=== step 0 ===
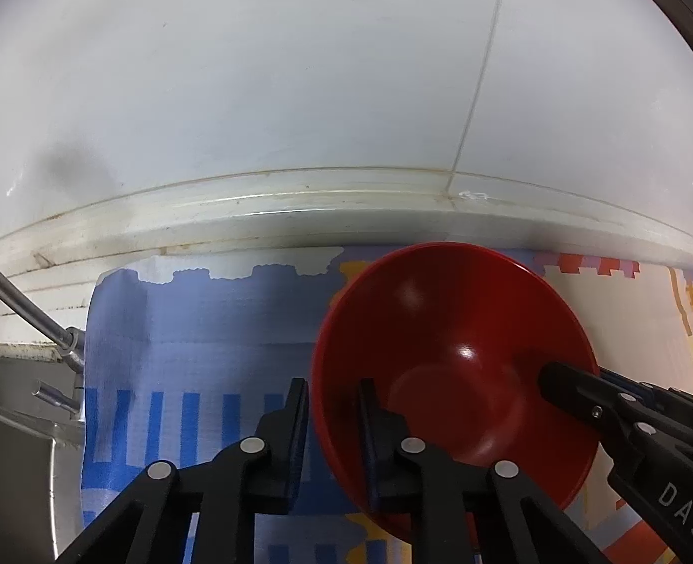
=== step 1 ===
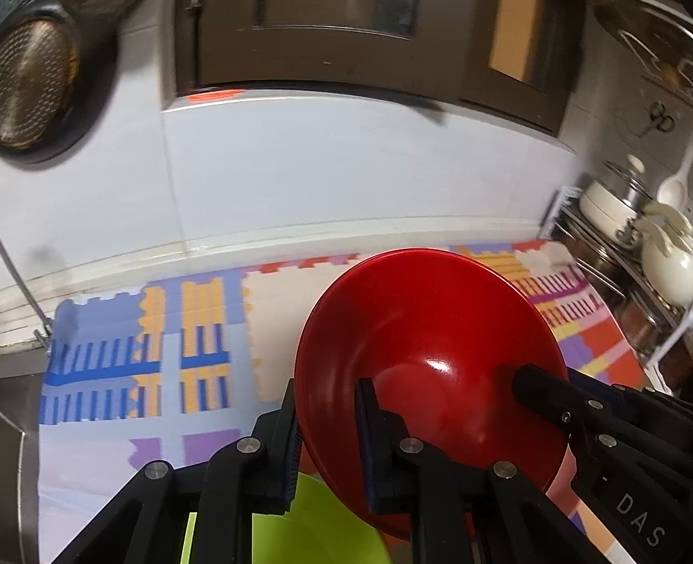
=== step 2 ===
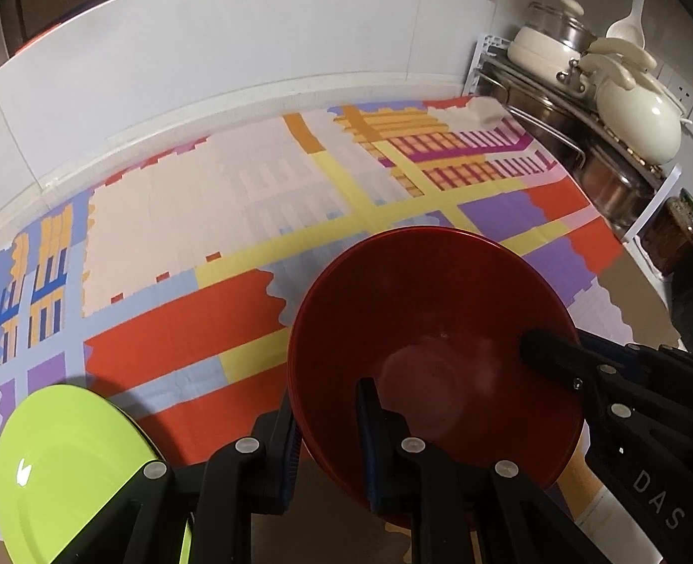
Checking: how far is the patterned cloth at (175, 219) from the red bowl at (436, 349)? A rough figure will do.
268 millimetres
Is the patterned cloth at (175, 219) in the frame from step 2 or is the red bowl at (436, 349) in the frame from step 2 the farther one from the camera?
The patterned cloth
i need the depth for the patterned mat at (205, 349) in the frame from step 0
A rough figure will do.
155 millimetres
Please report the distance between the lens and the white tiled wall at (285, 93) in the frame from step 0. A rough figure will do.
123 millimetres
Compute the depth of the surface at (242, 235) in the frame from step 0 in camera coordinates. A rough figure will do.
174 millimetres
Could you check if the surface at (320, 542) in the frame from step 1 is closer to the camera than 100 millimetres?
No
